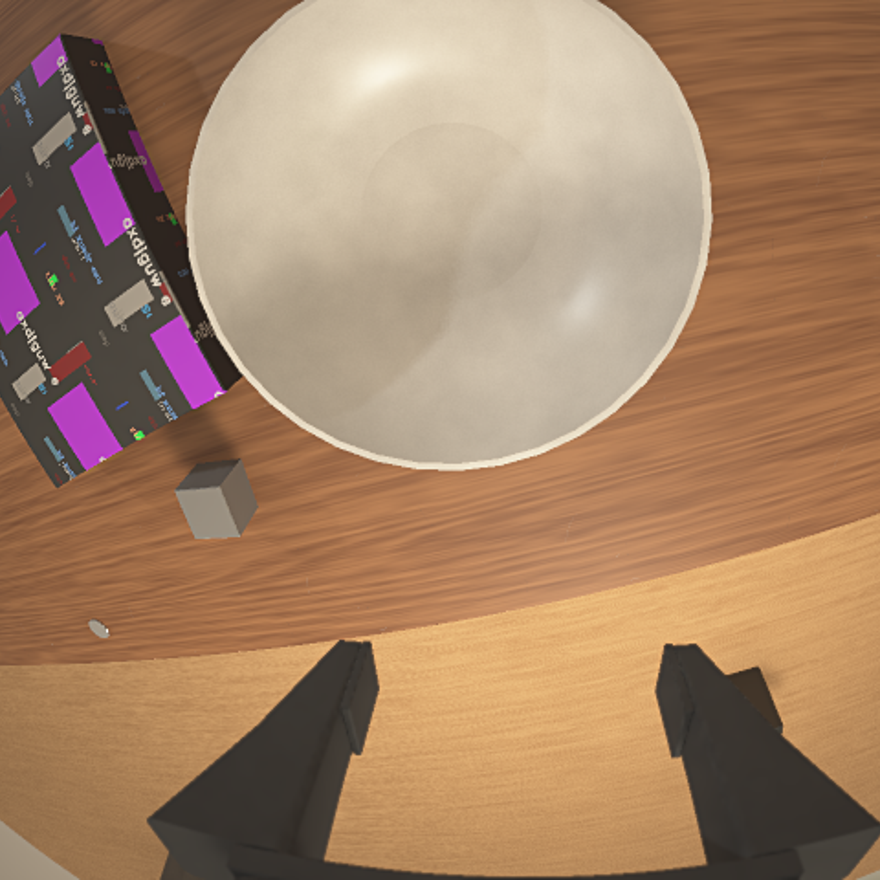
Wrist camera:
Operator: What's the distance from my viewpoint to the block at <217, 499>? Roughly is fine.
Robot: 26 cm
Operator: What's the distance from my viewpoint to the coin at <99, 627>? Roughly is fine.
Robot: 35 cm
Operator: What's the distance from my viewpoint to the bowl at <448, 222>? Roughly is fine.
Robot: 23 cm
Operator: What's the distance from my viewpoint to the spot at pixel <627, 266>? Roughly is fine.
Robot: 22 cm
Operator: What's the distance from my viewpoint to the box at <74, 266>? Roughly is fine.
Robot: 20 cm
